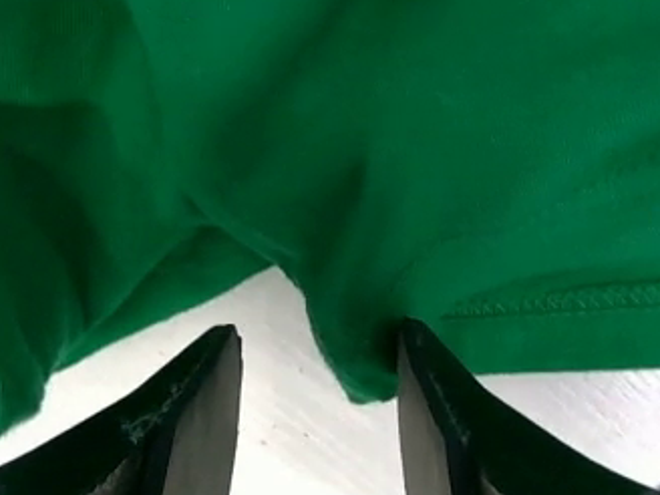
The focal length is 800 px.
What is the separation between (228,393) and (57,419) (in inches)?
3.91

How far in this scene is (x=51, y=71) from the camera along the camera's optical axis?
0.431ft

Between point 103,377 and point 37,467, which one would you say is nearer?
point 37,467

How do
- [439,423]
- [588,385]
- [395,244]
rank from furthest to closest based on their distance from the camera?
[588,385] → [395,244] → [439,423]

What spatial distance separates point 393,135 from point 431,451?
53mm

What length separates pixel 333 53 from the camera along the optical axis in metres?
0.117

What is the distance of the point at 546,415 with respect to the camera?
0.174 metres

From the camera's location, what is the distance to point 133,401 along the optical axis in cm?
10.3

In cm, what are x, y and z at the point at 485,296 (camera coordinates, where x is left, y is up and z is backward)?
(-3.1, -1.0, -15.7)

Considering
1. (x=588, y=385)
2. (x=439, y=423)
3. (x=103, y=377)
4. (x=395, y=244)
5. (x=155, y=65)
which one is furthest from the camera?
(x=103, y=377)

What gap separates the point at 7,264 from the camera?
12.6 cm

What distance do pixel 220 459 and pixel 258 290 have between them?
57 millimetres

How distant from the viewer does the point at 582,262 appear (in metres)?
0.138

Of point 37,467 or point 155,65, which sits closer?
point 37,467

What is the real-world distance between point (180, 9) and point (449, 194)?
51 mm

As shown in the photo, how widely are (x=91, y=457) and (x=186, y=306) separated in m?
0.079

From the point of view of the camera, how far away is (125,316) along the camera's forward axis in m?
0.159

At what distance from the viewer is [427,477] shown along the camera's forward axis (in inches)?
3.72

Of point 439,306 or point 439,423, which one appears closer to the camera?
point 439,423

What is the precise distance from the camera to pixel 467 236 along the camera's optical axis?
5.39 inches

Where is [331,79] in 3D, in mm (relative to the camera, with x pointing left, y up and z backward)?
(0, 25, -120)

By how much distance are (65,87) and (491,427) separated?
0.089 meters

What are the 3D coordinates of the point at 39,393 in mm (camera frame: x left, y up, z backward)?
(46, -23, -126)
